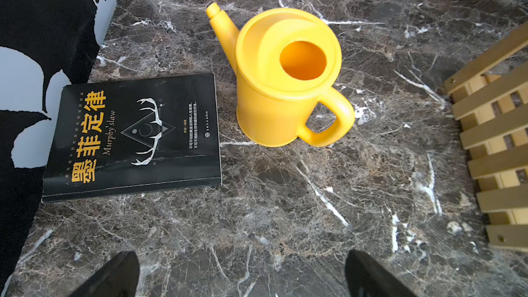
<question>In the image from the wrist camera, what shift lines the gripper up on the yellow watering can located at (283, 53)?</question>
<answer>39 mm right and 62 mm up</answer>
<question>Is the black book located at (135, 141) less than 90 mm from where the fingers end? Answer yes or no.</question>
<answer>No</answer>
<question>Determine the axial distance between the fingertips and the yellow watering can located at (283, 53).</question>
<answer>146 mm</answer>
